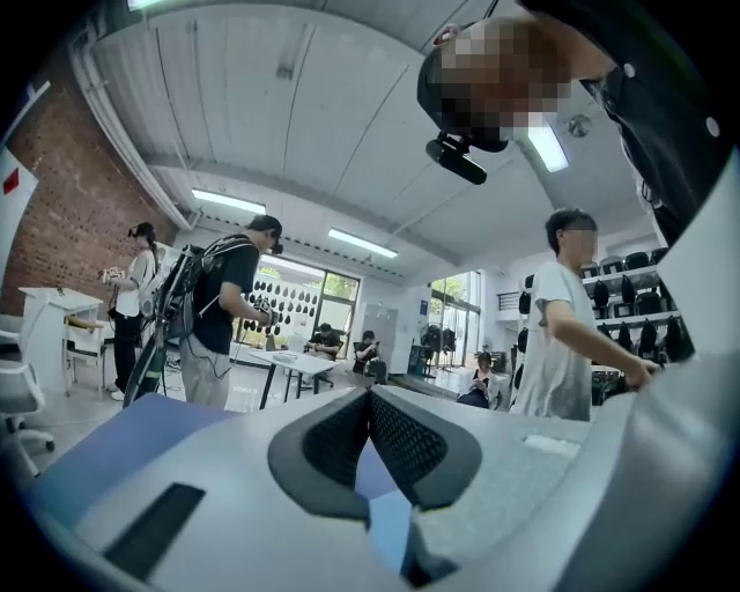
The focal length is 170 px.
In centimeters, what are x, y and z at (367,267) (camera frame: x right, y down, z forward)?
(-10.0, -87.5, 475.9)

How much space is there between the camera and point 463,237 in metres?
2.790

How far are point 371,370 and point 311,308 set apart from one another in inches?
88.41

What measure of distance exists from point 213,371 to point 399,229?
8.791 ft

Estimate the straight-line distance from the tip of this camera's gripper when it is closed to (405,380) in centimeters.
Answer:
432.9

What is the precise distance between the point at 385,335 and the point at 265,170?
4.082 meters

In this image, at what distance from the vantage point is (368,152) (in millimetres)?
1571

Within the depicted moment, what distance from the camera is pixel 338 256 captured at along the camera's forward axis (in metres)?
4.397

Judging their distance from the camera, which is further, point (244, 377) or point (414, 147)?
point (244, 377)

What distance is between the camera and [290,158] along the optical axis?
5.595 ft

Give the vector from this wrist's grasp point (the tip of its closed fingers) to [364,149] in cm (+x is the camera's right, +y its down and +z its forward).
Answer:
(-7.2, -167.6, 144.0)

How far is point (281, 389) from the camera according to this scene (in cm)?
274.3

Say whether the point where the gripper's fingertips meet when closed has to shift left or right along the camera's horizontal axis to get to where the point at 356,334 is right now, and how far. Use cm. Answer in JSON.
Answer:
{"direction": "left", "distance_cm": 35.9}

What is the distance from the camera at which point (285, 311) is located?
13.228 feet

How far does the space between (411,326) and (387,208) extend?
3.752m

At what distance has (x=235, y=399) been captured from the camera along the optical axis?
1911 mm

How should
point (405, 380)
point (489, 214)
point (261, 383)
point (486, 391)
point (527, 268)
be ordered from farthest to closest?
point (527, 268), point (405, 380), point (261, 383), point (489, 214), point (486, 391)

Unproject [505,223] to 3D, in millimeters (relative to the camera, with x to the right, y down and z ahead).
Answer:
(2063, -1158, 2157)

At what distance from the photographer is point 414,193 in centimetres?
207.3

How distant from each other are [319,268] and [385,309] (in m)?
2.031

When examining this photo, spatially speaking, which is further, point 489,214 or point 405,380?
point 405,380

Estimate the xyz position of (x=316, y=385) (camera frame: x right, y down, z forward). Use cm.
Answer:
(-60.0, 95.3, 176.7)

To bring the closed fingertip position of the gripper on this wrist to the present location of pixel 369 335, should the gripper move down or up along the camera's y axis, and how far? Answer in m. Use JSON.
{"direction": "down", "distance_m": 0.715}

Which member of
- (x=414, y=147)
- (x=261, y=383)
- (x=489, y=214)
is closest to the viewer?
(x=414, y=147)

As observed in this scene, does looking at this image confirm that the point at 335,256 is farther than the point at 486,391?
Yes

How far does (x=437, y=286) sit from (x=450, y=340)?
6.385 feet

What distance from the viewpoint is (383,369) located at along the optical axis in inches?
119.56
